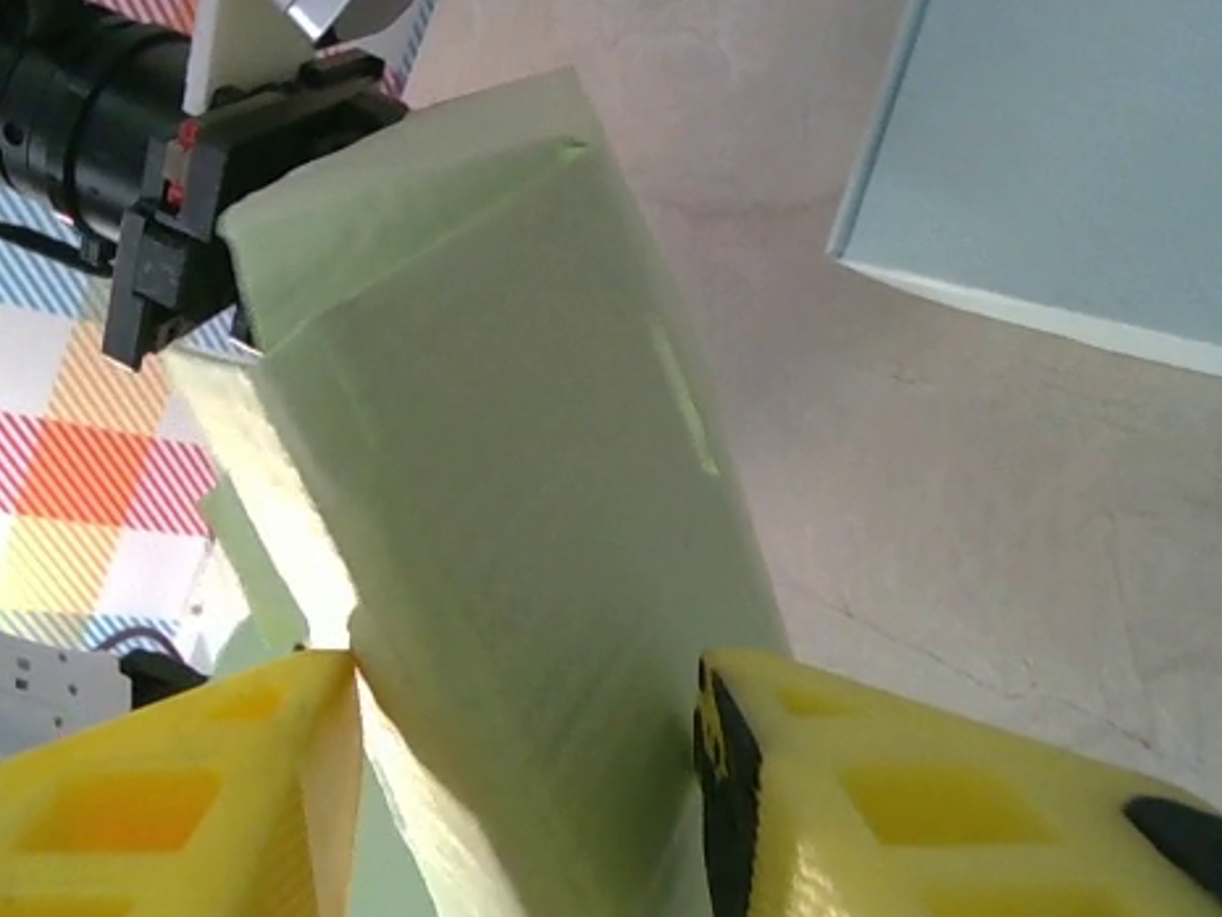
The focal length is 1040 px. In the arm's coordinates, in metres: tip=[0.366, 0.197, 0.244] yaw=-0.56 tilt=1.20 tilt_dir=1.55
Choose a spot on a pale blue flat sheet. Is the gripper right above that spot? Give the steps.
Pale blue flat sheet: pixel (1152, 153)
Going straight down, the gripper lands at: (524, 702)
Gap right in the picture ~ 0.006 m
Gap up in the picture ~ 0.137 m
Picture right, in the arm's axes = (cos(yaw), sin(yaw)) = (cos(-0.56), sin(-0.56)) = (0.847, -0.531)
Picture up, in the arm's axes = (-sin(yaw), cos(yaw)) = (0.531, 0.847)
Move = gap right * picture right + gap up * picture up = 0.006 * (0.847, -0.531) + 0.137 * (0.531, 0.847) = (0.078, 0.113) m
New position = tip + move = (0.366, 0.197) + (0.078, 0.113) = (0.444, 0.310) m
Distance to move = sqrt(0.078**2 + 0.113**2) = 0.137 m
Lined up (within 0.02 m)? 0.137 >= 0.02, so no
